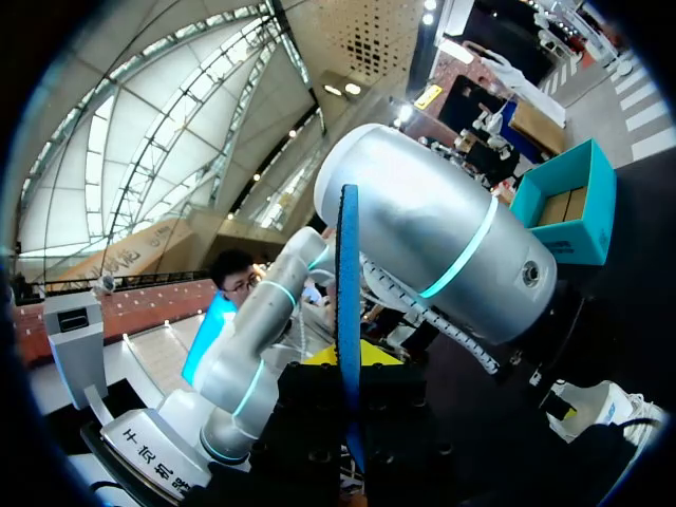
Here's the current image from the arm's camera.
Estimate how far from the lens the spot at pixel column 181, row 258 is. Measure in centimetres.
411 centimetres
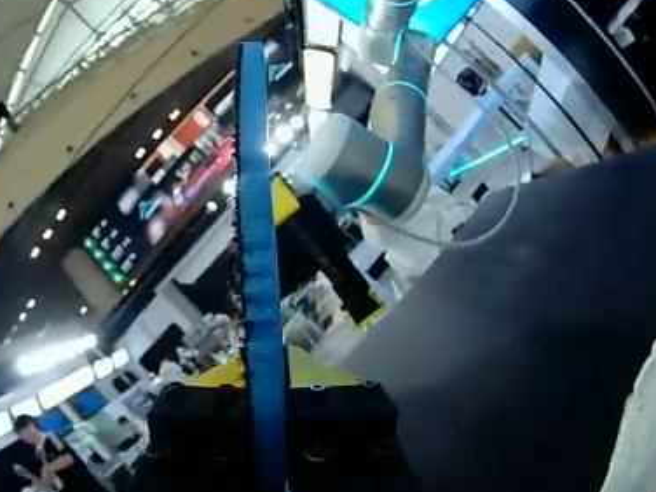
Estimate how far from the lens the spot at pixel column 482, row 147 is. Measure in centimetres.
432 centimetres
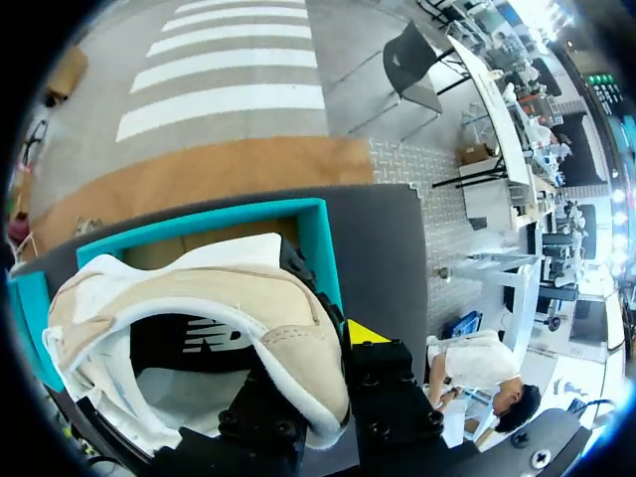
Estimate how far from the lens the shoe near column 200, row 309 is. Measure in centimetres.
6 centimetres
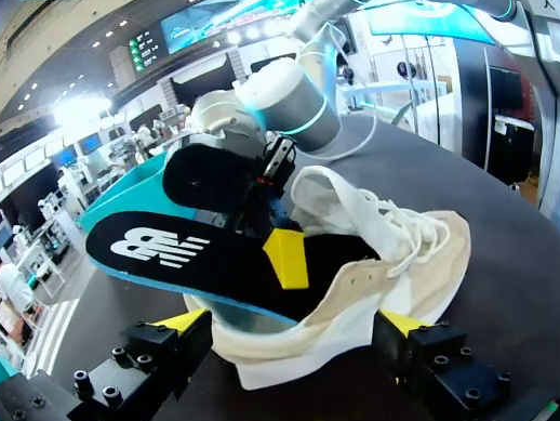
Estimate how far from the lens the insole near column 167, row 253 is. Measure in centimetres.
12 centimetres
